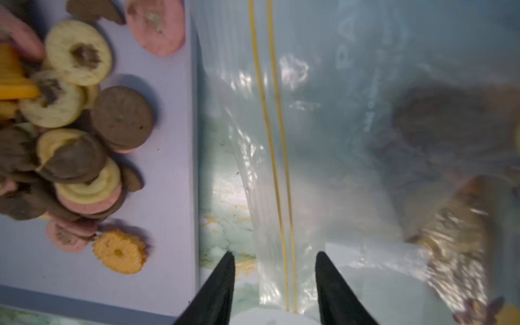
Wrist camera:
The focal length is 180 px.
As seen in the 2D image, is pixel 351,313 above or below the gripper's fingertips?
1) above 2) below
2
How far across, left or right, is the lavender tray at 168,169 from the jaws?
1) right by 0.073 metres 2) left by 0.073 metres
2
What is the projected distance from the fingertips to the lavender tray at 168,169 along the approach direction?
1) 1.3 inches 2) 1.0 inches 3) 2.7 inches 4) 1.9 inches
4
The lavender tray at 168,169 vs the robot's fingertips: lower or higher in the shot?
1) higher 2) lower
1
